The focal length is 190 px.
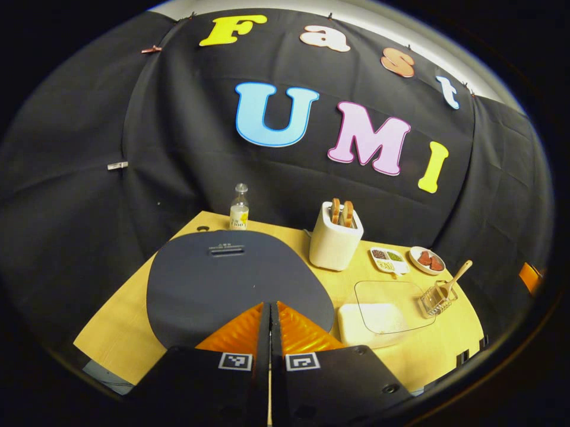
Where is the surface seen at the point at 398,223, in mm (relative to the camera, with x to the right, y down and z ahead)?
(554, 53, 803)

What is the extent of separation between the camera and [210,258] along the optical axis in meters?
0.23

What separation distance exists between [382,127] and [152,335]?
1029 millimetres

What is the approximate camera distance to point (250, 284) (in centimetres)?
20.2

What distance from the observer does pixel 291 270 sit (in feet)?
0.77

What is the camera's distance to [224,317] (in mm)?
152

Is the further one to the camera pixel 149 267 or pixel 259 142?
pixel 259 142

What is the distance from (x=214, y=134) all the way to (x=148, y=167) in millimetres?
315

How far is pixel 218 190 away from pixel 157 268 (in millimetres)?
557

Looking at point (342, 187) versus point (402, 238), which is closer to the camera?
point (342, 187)

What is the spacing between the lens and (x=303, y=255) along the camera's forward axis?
1.940 ft

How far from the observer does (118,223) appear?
59.2cm

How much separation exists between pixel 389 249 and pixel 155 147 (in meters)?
1.08

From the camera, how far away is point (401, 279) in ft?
1.76

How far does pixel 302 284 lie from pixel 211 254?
0.13 m

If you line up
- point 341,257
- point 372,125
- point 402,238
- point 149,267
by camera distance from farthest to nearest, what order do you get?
point 402,238 > point 372,125 > point 341,257 > point 149,267

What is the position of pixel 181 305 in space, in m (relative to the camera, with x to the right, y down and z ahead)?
(-0.103, 0.106, 0.150)

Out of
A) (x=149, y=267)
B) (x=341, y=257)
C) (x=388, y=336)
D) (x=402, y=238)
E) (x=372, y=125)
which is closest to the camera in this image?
(x=388, y=336)

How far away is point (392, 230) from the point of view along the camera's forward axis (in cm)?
81.6

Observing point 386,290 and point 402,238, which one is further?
point 402,238

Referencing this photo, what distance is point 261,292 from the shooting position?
0.19 metres

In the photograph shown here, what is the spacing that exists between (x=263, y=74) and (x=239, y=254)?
758 mm

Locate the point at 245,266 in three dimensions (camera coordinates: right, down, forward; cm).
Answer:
(-4.9, 7.7, 22.8)
